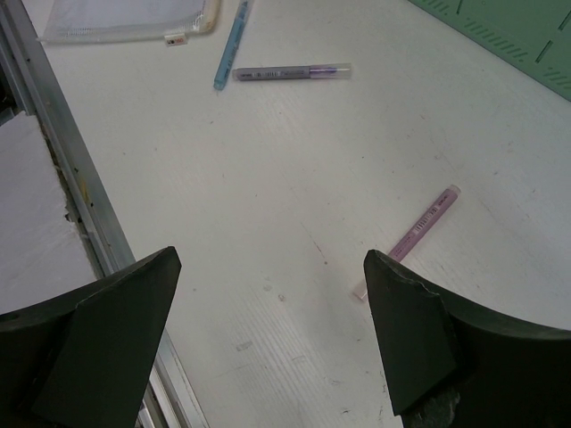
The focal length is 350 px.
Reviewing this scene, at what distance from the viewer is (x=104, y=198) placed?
366 millimetres

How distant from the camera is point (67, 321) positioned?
7.6cm

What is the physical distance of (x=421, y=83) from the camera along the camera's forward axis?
317mm

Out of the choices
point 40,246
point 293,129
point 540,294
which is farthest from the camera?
point 40,246

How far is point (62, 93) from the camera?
1.361 ft

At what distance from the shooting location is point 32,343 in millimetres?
65

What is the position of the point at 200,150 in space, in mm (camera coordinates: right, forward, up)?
(-86, 352, 70)

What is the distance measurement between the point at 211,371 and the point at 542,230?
0.290 metres

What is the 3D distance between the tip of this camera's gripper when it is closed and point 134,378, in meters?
0.067

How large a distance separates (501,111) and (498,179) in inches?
2.43

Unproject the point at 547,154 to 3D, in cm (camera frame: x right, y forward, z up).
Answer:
(21.2, 27.9, 5.2)

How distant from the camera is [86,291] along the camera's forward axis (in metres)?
0.096

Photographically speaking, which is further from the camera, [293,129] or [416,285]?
[293,129]

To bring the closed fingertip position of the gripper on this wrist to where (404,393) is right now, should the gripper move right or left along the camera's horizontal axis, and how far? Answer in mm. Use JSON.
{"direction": "right", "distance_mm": 41}

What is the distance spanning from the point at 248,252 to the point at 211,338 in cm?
8.1

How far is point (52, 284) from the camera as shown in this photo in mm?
348

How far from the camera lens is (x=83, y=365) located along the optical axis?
0.082 meters

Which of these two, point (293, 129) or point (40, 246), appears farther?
point (40, 246)

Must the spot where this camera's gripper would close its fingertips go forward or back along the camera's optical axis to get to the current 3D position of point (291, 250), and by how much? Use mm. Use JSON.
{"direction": "forward", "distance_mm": 157}

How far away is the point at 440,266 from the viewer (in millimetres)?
277

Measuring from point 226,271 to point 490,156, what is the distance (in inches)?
9.70

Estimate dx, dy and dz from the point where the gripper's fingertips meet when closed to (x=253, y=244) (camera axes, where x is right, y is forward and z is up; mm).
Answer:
(-22, 166, -6)

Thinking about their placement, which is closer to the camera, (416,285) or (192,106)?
(416,285)

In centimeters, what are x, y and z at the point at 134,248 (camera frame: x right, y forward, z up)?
(-14.9, 34.2, -2.8)

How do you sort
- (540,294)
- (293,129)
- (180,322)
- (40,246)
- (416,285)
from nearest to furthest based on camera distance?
(416,285) < (540,294) < (180,322) < (293,129) < (40,246)

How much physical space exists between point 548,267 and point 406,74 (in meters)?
0.201

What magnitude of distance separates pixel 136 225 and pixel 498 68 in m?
0.366
